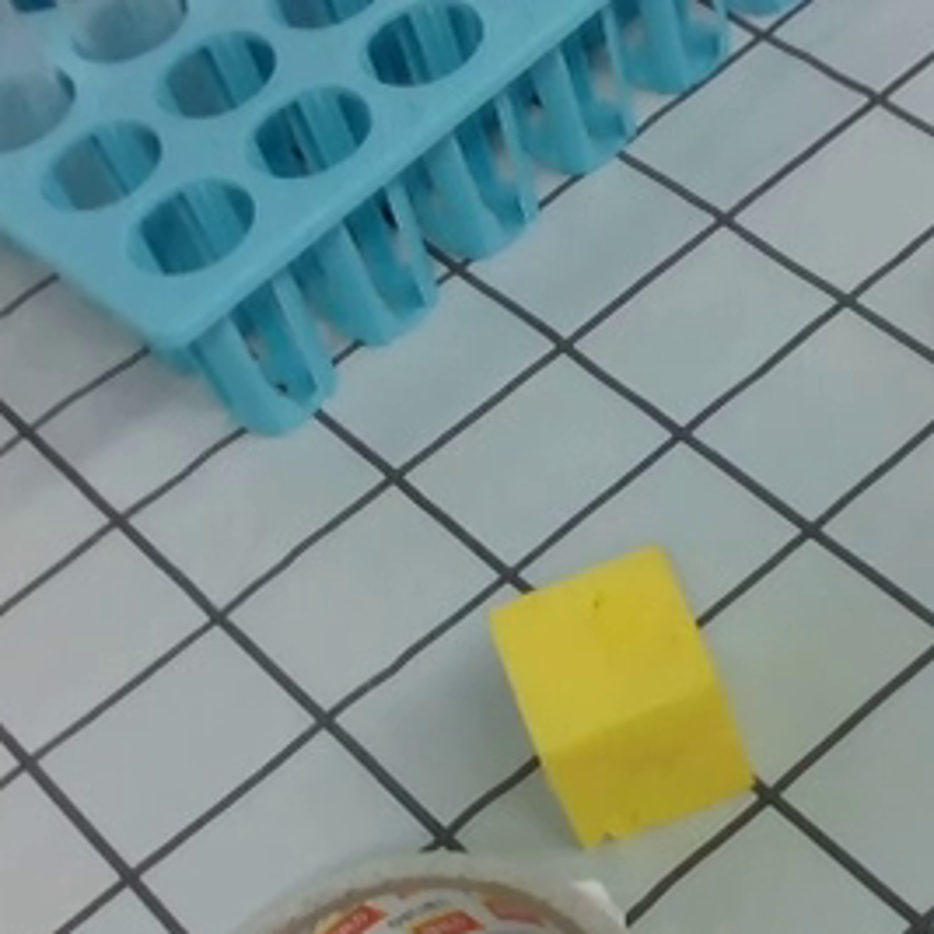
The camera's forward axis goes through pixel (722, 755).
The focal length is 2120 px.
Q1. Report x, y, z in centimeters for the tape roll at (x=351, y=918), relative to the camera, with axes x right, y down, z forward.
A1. [-6.5, 2.9, 37.6]

